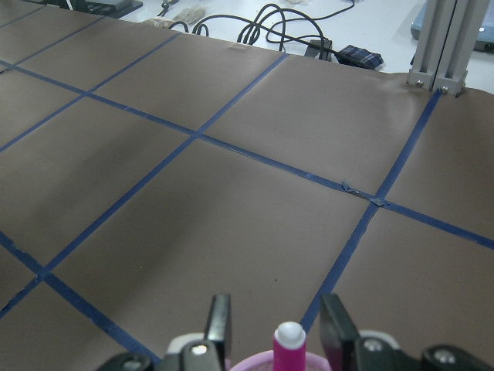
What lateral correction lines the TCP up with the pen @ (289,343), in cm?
0.7 cm right
